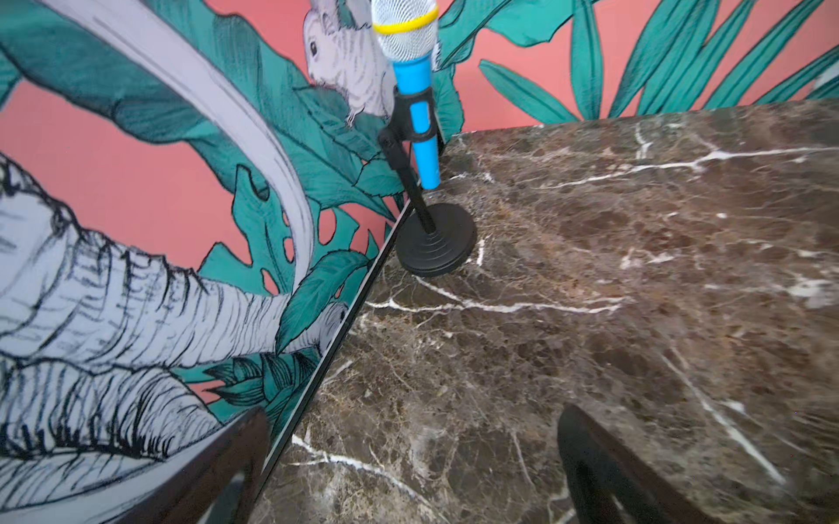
Operator: Please report the left/right offset of the black stand @ (435, 241) from the gripper. I need it in inches. Tell me briefly.
Robot: About 1.2 inches right, I think.
Operator: pointing at the blue toy microphone @ (414, 113): required horizontal and vertical move
I need it in inches. Tell me briefly.
Robot: You'd go 0.1 inches right and 2.9 inches up.
Operator: How far is the black stand @ (435, 241) in front of your fingers, counting only the direction they point, in inches? Tell me briefly.
Robot: 11.1 inches.
Operator: gripper pushed 20 inches where it points... still short of the blue toy microphone @ (414, 113)?
Robot: No
